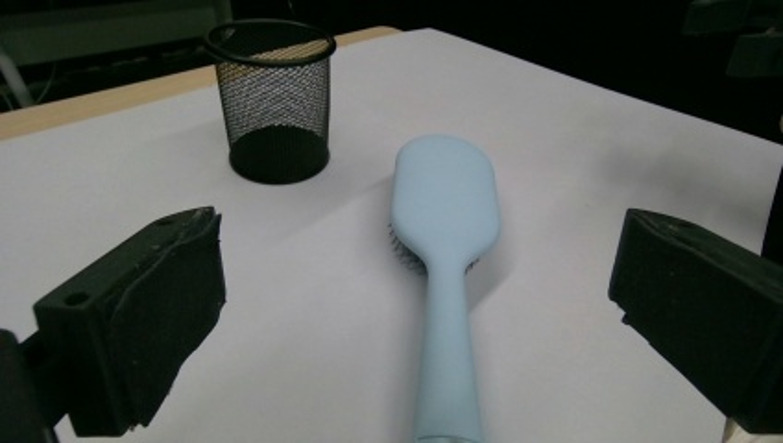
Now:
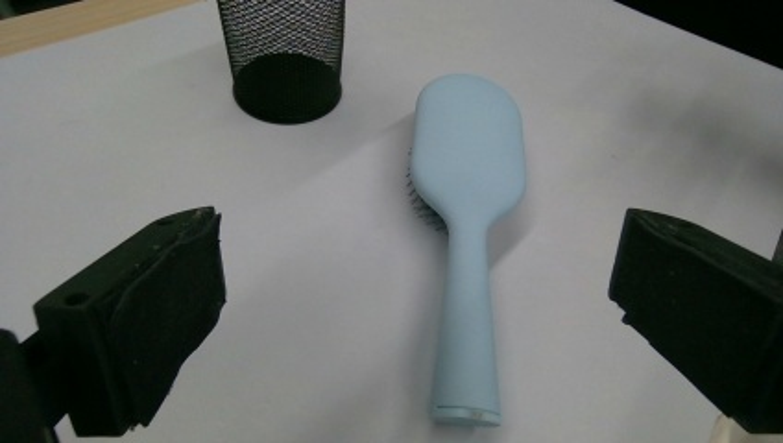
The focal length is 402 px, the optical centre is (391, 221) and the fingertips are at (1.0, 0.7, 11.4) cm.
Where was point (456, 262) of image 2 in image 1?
[434, 299]
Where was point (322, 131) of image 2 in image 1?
[310, 190]
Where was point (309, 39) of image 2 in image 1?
[298, 110]
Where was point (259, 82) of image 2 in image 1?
[253, 149]
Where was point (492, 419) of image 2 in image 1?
out of view
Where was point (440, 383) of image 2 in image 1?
[420, 416]
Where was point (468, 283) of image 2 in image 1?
[446, 318]
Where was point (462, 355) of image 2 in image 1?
[442, 385]
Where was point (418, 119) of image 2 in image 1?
[397, 172]
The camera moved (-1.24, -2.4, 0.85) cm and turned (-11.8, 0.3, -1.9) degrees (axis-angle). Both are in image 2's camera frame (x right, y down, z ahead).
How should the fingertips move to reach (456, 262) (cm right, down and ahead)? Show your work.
Match in image 1: (434, 299)
Lens distortion: small
Corrected for the turn = (434, 299) rotated by (11.8, -0.3, 1.9) degrees = (430, 217)
Disparity in y = 217 - 262 = -45 px
Pixels from centre = 217 - 221 = -4 px
Depth = (focal length · move down - pixels from centre · move ahead) / disparity = (402 · (-2.4) - (-4) · 0.85) / (-45) = (-964.8 - (-3.4)) / (-45) = -961.4 / (-45) = 21.4 cm
Right of the camera = (x - centre x) · depth / focal length = (456 - 391) · 21.4 / 402 = 3.5 cm
Down from the camera = (y - centre y) · depth / focal length = (262 - 221) · 21.4 / 402 = 2.2 cm
From the fingertips = (right, down, depth) - fingertips = (3.5, 2.2, 21.4) - (1.0, 0.7, 11.4) = (2.5, 1.5, 10.0) cm
Would the fingertips close on that exact spot? no
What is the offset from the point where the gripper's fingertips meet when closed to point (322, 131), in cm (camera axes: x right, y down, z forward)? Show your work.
Match in image 1: (310, 190)
Lens distortion: small
Corrected for the turn = (310, 190) rotated by (11.8, -0.3, 1.9) degrees = (307, 101)
Disparity in y = 101 - 131 = -30 px
Pixels from centre = 101 - 221 = -120 px
Depth = (focal length · move down - pixels from centre · move ahead) / disparity = (402 · (-2.4) - (-120) · 0.85) / (-30) = (-964.8 - (-102)) / (-30) = -862.8 / (-30) = 28.8 cm
Right of the camera = (x - centre x) · depth / focal length = (322 - 391) · 28.8 / 402 = -4.9 cm
Down from the camera = (y - centre y) · depth / focal length = (131 - 221) · 28.8 / 402 = -6.4 cm
From the fingertips = (right, down, depth) - fingertips = (-4.9, -6.4, 28.8) - (1.0, 0.7, 11.4) = (-5.9, -7.1, 17.4) cm
Would the fingertips close on that exact spot? no
